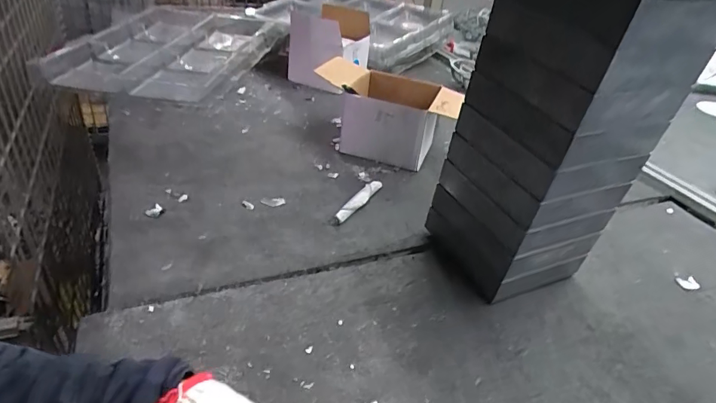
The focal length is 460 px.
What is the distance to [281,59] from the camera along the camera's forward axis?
1.033 m

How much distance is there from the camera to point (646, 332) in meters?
0.474

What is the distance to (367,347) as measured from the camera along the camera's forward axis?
42.2cm

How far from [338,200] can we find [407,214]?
0.306ft

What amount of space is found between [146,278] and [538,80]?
0.415m

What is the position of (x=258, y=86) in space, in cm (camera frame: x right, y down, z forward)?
(-20.2, -23.2, 93.0)

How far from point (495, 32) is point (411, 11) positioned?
0.848 meters

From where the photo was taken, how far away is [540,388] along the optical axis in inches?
15.89

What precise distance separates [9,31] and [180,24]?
405mm

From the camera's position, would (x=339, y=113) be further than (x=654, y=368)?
Yes

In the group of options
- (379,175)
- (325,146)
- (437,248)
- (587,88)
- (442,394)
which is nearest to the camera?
(587,88)

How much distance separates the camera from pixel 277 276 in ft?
1.589

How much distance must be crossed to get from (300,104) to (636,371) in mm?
704

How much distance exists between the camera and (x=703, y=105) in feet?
3.785

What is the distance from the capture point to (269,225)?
21.93 inches

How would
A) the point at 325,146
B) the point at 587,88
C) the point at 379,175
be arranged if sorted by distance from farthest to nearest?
the point at 325,146 > the point at 379,175 > the point at 587,88

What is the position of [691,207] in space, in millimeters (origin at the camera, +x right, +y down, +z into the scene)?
(509, 10, 701)

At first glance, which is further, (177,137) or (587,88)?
(177,137)

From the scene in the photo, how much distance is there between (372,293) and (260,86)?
597 mm

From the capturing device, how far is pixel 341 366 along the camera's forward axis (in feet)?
1.323

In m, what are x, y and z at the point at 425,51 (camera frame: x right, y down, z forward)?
(0.160, -0.359, 1.095)

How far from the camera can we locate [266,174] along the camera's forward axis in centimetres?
65.2

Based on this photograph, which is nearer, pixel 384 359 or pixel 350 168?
pixel 384 359
